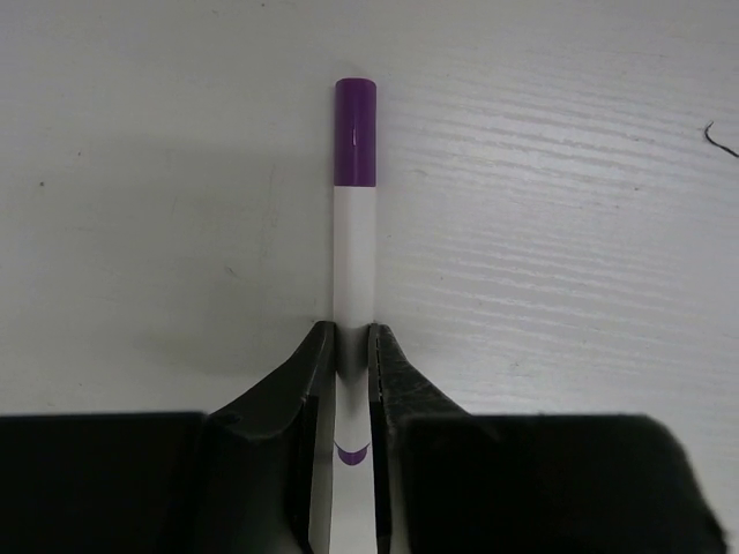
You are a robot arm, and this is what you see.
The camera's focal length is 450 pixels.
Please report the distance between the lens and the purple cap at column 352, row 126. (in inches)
5.0

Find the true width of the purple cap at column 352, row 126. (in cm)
1.1

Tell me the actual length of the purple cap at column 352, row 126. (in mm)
29

